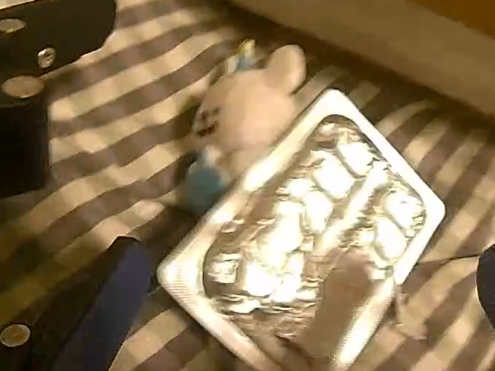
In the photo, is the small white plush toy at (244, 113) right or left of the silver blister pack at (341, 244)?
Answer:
left
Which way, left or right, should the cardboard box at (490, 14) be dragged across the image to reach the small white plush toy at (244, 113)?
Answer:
left
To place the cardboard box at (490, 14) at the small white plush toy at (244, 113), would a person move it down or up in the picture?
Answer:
down
